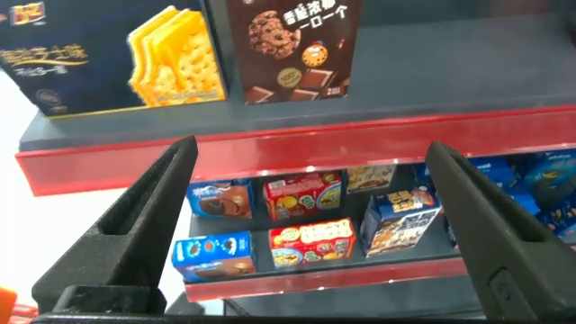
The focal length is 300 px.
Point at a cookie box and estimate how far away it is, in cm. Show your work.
Position in the image: (212, 256)
Edges: (172, 262), (251, 252)
Size in the image = sqrt((251 - 172)**2 + (262 - 252)**2) = 80 px
True size ~ 13.9 cm
Distance from the camera = focal length * true size / size in the image = 300 * 13.9 / 80 = 52.1 cm
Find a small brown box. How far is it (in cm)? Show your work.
Position in the image: (294, 35)
Edges: (236, 52), (353, 52)
Size in the image = 353 - 236 = 117 px
True size ~ 9.4 cm
Distance from the camera = focal length * true size / size in the image = 300 * 9.4 / 117 = 24.1 cm
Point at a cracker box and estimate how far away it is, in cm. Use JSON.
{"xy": [99, 57], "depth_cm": 22.5}
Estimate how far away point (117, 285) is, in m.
0.07
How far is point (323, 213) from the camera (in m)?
0.65
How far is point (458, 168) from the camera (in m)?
0.10
